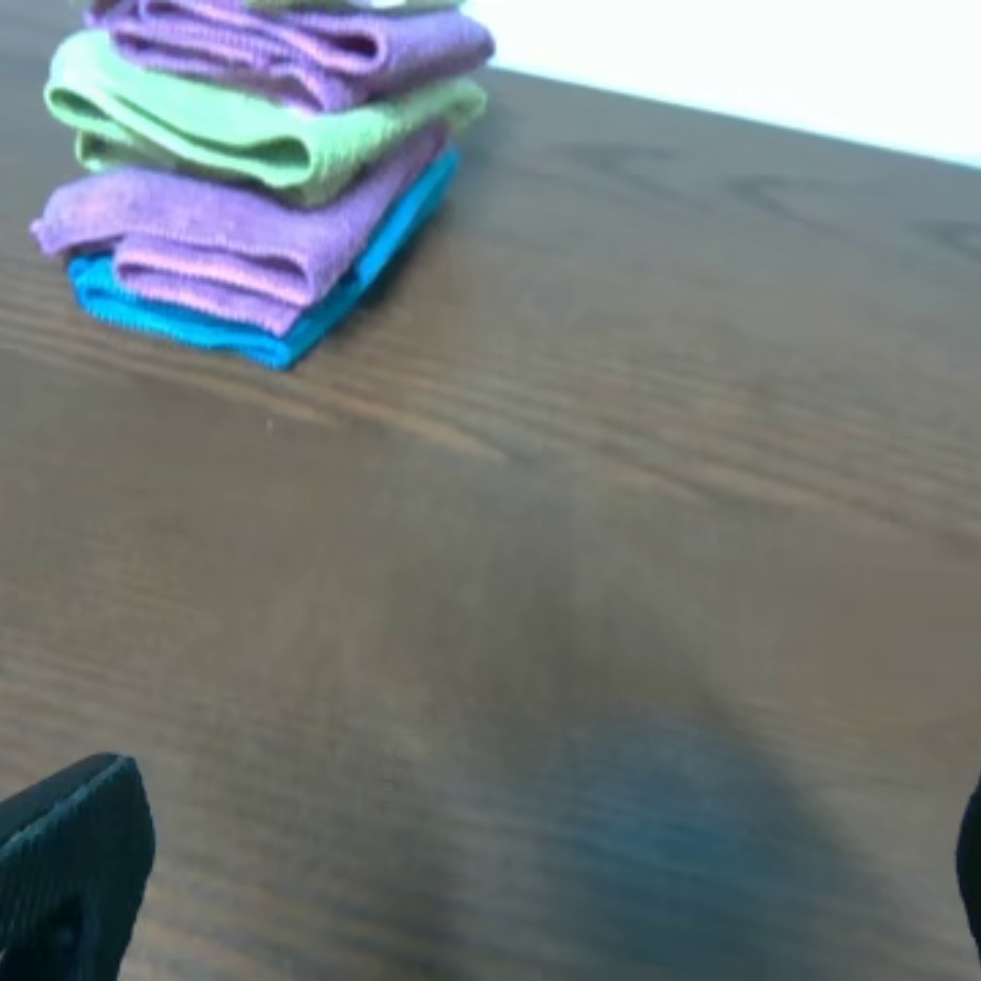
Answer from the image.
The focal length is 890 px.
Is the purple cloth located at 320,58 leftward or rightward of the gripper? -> left
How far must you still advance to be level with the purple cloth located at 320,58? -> roughly 10.6 inches
